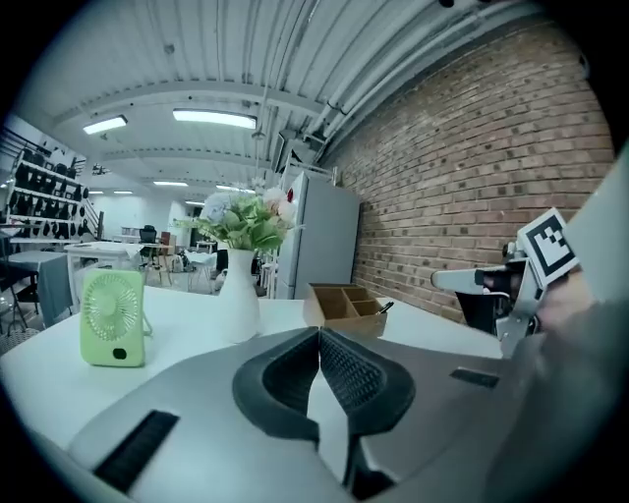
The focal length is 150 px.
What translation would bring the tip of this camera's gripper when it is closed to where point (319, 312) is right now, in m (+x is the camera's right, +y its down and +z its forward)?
(-0.001, 0.084, 0.223)

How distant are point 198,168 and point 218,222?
459.3 centimetres

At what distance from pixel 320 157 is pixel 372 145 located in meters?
1.52

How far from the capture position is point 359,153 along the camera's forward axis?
1.39 m

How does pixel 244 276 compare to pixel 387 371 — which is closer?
pixel 387 371

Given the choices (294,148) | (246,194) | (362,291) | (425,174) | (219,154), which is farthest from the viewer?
(219,154)

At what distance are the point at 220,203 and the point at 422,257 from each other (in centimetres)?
94.0

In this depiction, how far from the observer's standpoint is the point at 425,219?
746 mm

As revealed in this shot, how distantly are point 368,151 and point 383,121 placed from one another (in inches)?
13.13

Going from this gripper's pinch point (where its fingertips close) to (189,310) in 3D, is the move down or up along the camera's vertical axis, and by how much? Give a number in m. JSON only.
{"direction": "down", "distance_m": 0.114}

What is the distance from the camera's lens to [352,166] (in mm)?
1498

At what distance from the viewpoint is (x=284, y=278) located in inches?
45.36

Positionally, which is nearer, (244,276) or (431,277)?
(431,277)

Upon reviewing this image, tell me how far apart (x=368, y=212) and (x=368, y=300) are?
0.97 metres

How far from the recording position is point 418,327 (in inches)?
16.90

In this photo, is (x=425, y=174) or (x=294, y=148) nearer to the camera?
(x=425, y=174)

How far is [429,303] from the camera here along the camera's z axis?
67.3 cm

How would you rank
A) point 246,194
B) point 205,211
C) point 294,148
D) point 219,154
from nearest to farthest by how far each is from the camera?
point 205,211 → point 246,194 → point 294,148 → point 219,154

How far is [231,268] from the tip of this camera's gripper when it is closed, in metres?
0.25

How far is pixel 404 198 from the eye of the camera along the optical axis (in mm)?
885

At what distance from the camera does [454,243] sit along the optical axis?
0.58 meters

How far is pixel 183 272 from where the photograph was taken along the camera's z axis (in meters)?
2.85

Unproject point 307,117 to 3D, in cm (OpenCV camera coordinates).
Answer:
(-14.9, -206.9, 177.8)

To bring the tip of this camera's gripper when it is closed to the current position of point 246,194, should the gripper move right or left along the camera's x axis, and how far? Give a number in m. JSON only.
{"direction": "left", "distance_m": 0.147}

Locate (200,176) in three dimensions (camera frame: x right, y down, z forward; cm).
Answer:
(-339.7, -226.2, 337.6)

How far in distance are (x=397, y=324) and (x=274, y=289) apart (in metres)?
1.30

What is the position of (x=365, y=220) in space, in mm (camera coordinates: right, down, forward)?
(421, -294, 1253)
